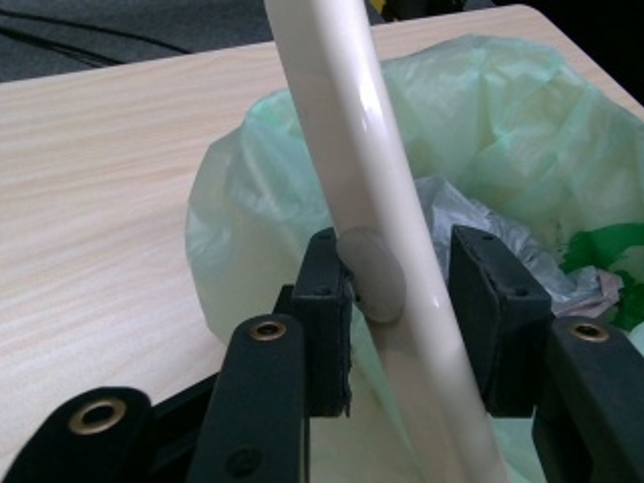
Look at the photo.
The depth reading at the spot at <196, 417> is 0.070 meters.
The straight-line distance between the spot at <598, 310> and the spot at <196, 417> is 0.167 meters.
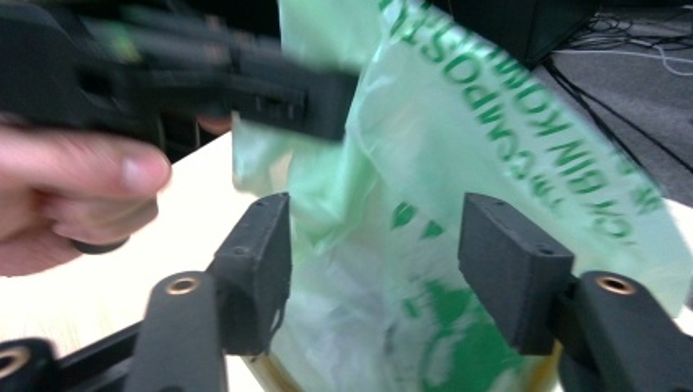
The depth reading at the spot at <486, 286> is 0.086 meters.
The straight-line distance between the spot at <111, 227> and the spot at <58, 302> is 0.326 meters.
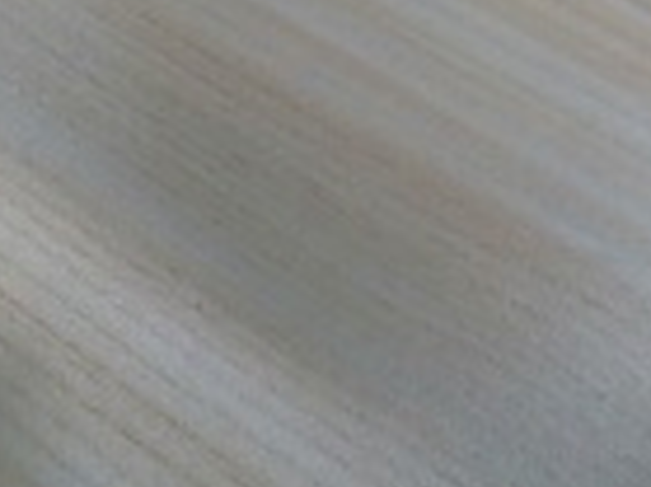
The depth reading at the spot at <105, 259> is 0.108 meters.
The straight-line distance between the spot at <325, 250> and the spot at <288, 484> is 0.025 meters.
